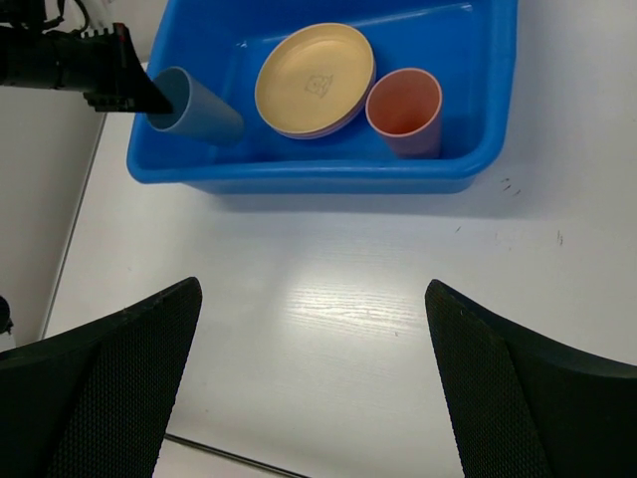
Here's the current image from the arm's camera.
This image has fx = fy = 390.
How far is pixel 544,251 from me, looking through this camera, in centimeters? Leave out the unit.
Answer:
46.9
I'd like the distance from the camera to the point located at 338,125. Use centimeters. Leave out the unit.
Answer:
57.6
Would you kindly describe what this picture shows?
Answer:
A blue plastic bin holding two cups and a pale yellow plate sits on a white surface, with a dark gripper at one of the cups and two black gripper fingers in the foreground.
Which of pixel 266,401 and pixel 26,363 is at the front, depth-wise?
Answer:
pixel 26,363
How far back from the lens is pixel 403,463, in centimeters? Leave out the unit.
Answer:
46.6
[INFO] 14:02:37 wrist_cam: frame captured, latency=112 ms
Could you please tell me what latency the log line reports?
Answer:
112 ms
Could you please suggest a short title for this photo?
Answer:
Tableware in a Plastic Bin
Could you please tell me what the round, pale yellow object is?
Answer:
It is a plate with a small design in the middle.
